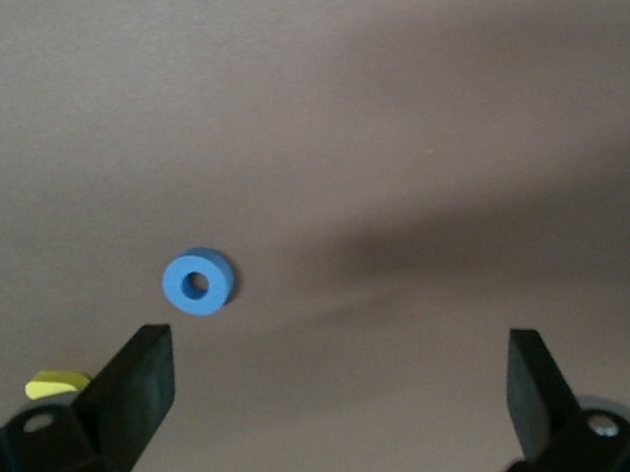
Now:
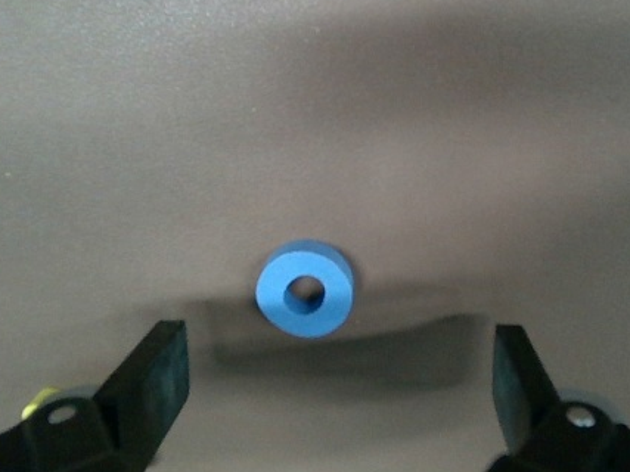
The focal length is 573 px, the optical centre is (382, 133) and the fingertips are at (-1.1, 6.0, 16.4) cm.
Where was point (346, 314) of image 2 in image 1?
[226, 297]
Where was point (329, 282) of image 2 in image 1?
[209, 275]
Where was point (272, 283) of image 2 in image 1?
[171, 279]
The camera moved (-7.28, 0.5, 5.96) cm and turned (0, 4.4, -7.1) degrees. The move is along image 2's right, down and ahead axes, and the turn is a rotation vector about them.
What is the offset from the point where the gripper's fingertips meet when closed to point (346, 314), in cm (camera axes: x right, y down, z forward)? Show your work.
Same point in image 1: (226, 297)
Lens distortion: small
Without the rotation = (226, 297) rotated by (0, -4.4, 7.1) degrees = (158, 277)
Shift in x = 158 − 346 = -188 px
Pixels from centre = 158 − 382 = -224 px
Depth = (focal length × move right − pixels from centre × move ahead) ÷ shift = (573 × (-7.28) − (-224) × 5.96) ÷ (-188) = (-4171.44 − (-1335.04)) ÷ (-188) = -2836.4 ÷ (-188) = 15.1 cm
Right of the camera = (x − centre x) × depth ÷ focal length = (346 − 382) × 15.1 ÷ 573 = -0.9 cm
Down from the camera = (y − centre y) × depth ÷ focal length = (314 − 133) × 15.1 ÷ 573 = 4.8 cm
From the fingertips = (right, down, depth) − fingertips = (-0.9, 4.8, 15.1) − (-1.1, 6.0, 16.4) = (0.2, -1.2, -1.3) cm
Between the fingers? maybe
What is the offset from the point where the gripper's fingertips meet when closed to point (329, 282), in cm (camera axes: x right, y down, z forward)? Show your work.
Same point in image 1: (209, 275)
Lens distortion: small
Without the rotation = (209, 275) rotated by (0, -4.4, 7.1) degrees = (143, 253)
Shift in x = 143 − 329 = -186 px
Pixels from centre = 143 − 382 = -239 px
Depth = (focal length × move right − pixels from centre × move ahead) ÷ shift = (573 × (-7.28) − (-239) × 5.96) ÷ (-186) = (-4171.44 − (-1424.44)) ÷ (-186) = -2747 ÷ (-186) = 14.8 cm
Right of the camera = (x − centre x) × depth ÷ focal length = (329 − 382) × 14.8 ÷ 573 = -1.4 cm
Down from the camera = (y − centre y) × depth ÷ focal length = (282 − 133) × 14.8 ÷ 573 = 3.8 cm
From the fingertips = (right, down, depth) − fingertips = (-1.4, 3.8, 14.8) − (-1.1, 6.0, 16.4) = (-0.3, -2.2, -1.6) cm
Between the fingers? no
